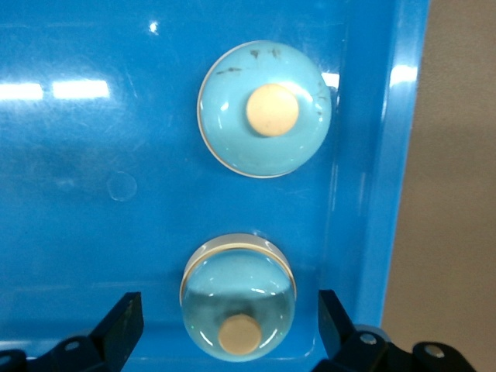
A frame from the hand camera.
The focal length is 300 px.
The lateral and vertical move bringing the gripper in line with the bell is 1.7 cm to the right and 9.5 cm up.
